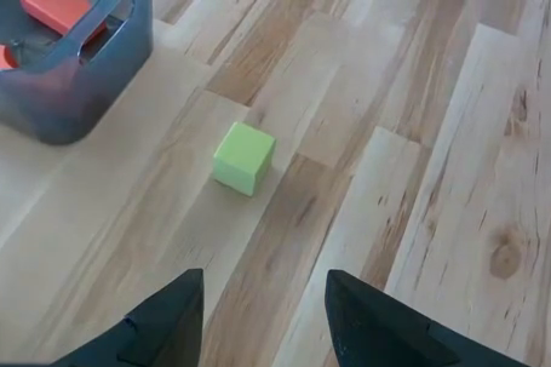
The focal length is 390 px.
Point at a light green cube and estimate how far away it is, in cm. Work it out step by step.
Location: (245, 153)
Edge pixels: (229, 186), (257, 130)
Apparent size = sqrt((257 - 229)^2 + (186 - 130)^2) = 63 px
Actual size ≈ 4.0 cm
Depth = focal length * actual size / apparent size = 390 * 4.0 / 63 = 24.8 cm
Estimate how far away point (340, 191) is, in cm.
26.2
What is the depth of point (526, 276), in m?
0.24
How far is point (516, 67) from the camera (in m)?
0.31
